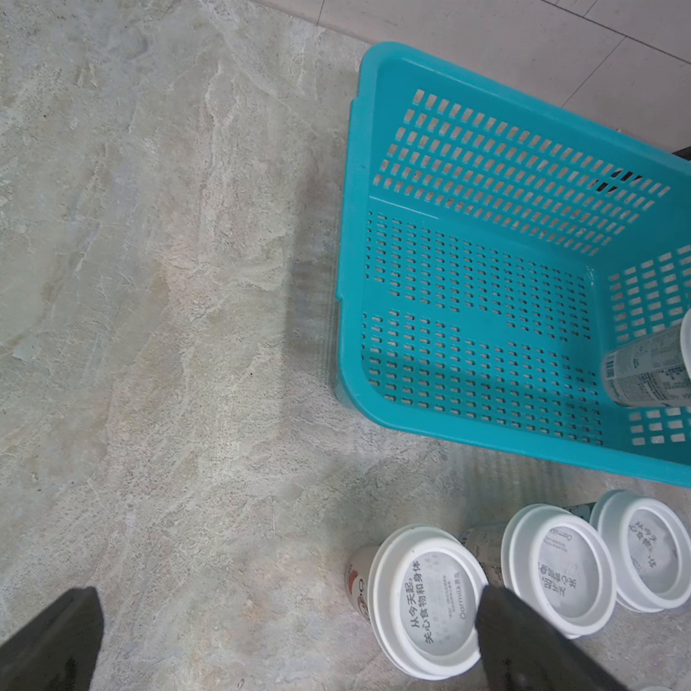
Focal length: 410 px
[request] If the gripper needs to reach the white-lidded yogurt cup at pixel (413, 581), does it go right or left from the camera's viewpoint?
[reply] right
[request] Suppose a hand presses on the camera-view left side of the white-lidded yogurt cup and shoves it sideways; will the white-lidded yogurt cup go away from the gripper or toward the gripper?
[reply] away from the gripper
